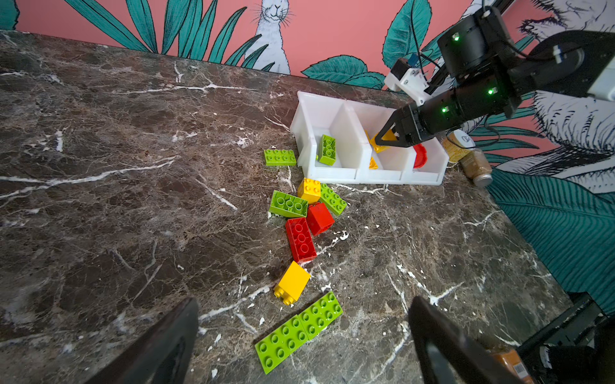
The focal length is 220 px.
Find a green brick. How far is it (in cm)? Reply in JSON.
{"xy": [282, 341], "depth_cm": 27.4}
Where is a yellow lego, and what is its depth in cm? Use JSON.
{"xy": [289, 288], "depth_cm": 28.9}
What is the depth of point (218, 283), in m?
0.293
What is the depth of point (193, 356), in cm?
24.7
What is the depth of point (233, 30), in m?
0.523
